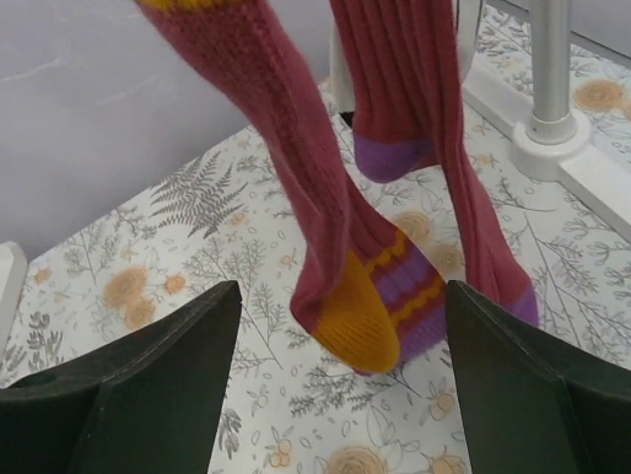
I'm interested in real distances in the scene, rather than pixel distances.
Input: Quick check: how far is the spot at [551, 260] from the spot at [425, 141]? Tell me briefly.
Output: Roughly 16.2 centimeters in a straight line.
Input: More than 40 centimeters between the camera and the spot at [551, 260]? Answer yes or no.
Output: no
Input: From the camera's point of view, which is nearer: the spot at [236, 301] or the spot at [237, 230]? Answer in a sentence.
Output: The spot at [236, 301] is closest.
Input: Compare the spot at [66, 437] with the spot at [25, 125]: which one is closer to the camera? Tell me briefly.
Output: Looks like the spot at [66, 437].
Input: Estimate how far from the lens the spot at [425, 141] is. Tell me briefly.
Output: About 21.8 centimeters.
Input: 30 centimeters: is the spot at [254, 197] farther than that from the camera? Answer yes or no.
Output: yes
